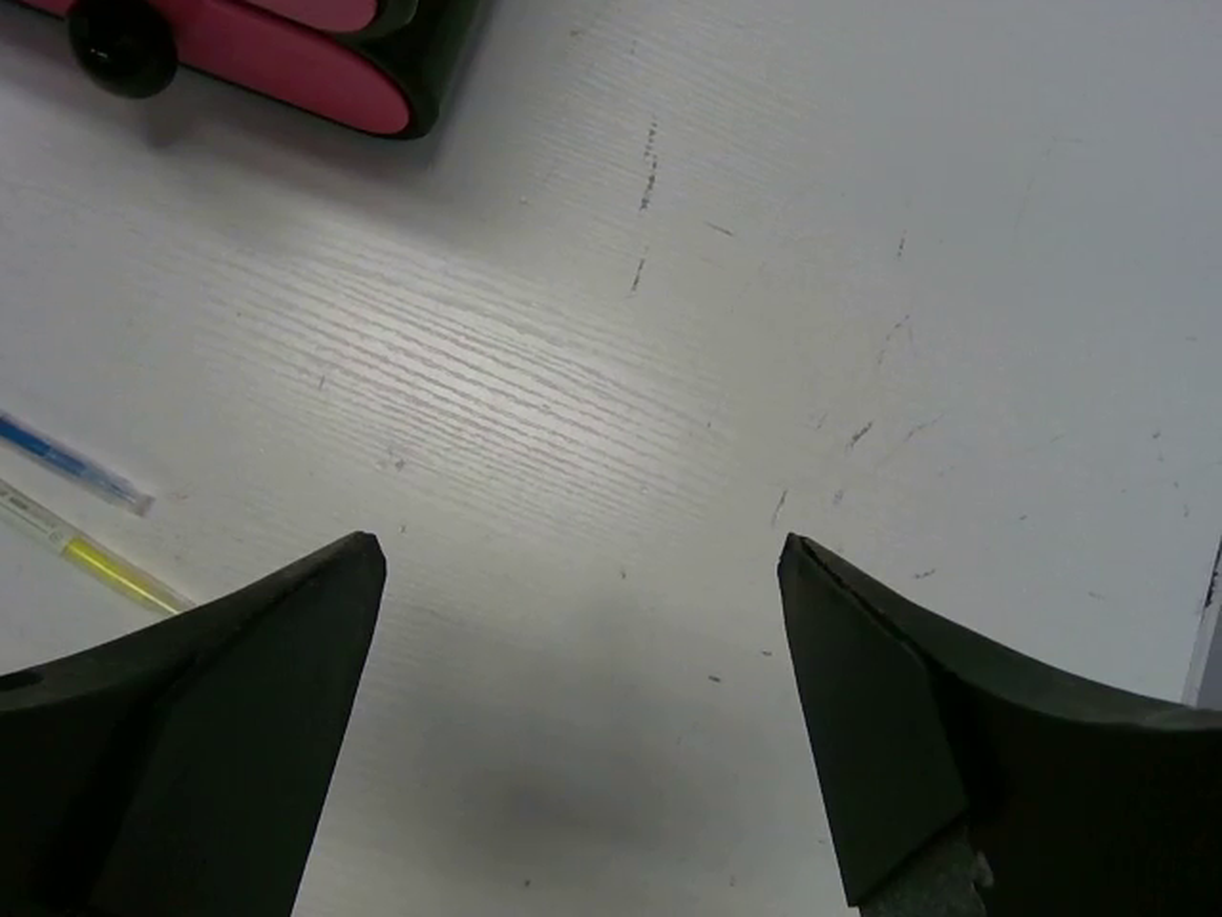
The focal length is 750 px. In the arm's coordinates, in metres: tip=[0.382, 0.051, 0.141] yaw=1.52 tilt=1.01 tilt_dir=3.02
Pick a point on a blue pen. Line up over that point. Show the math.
Blue pen: at (23, 438)
Where the gripper would land: (552, 555)
Error right in the image ≈ -0.182 m
Error up in the image ≈ 0.037 m
Image right, in the arm's axes = (cos(yaw), sin(yaw)) = (cos(1.52), sin(1.52)) = (0.051, 0.999)
Image up, in the arm's axes = (-sin(yaw), cos(yaw)) = (-0.999, 0.051)
Move = error right · image right + error up · image up = -0.182 · (0.051, 0.999) + 0.037 · (-0.999, 0.051) = (-0.046, -0.180) m
Goal = tip + move = (0.382, 0.051) + (-0.046, -0.180) = (0.336, -0.129) m
Distance to move = √((-0.046)² + (-0.180)²) = 0.186 m
Lined up to begin with (within 0.02 m)? 0.186 ≥ 0.02, so no
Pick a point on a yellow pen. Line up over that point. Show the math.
Yellow pen: at (23, 514)
Where the gripper would land: (552, 555)
Error right in the image ≈ -0.182 m
Error up in the image ≈ 0.011 m
Image right, in the arm's axes = (cos(yaw), sin(yaw)) = (cos(1.52), sin(1.52)) = (0.051, 0.999)
Image up, in the arm's axes = (-sin(yaw), cos(yaw)) = (-0.999, 0.051)
Move = error right · image right + error up · image up = -0.182 · (0.051, 0.999) + 0.011 · (-0.999, 0.051) = (-0.020, -0.181) m
Goal = tip + move = (0.382, 0.051) + (-0.020, -0.181) = (0.362, -0.130) m
Distance to move = √((-0.020)² + (-0.181)²) = 0.182 m
Lined up to begin with (within 0.02 m)? 0.182 ≥ 0.02, so no
